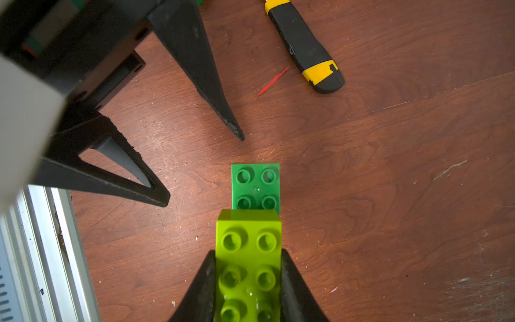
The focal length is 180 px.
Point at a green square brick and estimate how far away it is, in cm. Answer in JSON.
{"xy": [256, 179], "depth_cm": 11.2}
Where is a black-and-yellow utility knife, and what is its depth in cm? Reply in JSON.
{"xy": [317, 66], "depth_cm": 23.2}
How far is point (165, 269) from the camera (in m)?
0.253
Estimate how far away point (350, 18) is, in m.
0.245
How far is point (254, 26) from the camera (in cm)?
24.3
